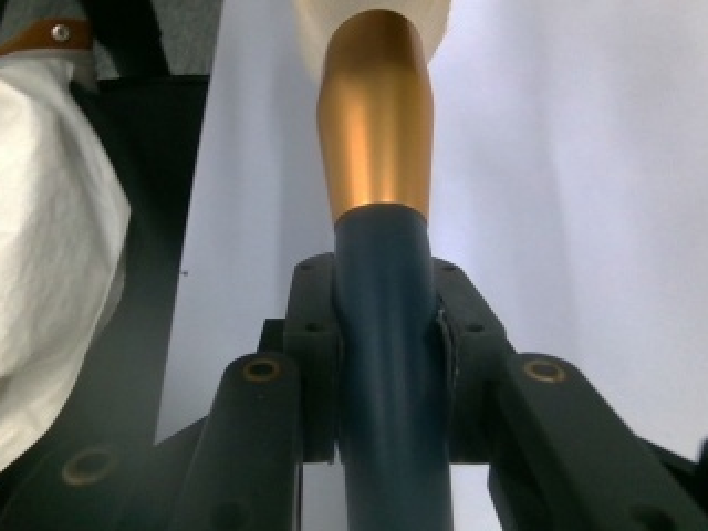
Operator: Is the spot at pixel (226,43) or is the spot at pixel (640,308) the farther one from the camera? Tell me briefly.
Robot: The more distant is the spot at pixel (226,43).
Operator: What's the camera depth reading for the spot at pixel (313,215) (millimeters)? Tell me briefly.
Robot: 196mm, roughly.
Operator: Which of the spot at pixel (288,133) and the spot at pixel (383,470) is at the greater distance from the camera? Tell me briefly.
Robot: The spot at pixel (288,133) is deeper.
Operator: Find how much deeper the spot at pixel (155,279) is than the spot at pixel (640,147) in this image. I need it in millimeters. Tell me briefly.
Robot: By about 71mm.
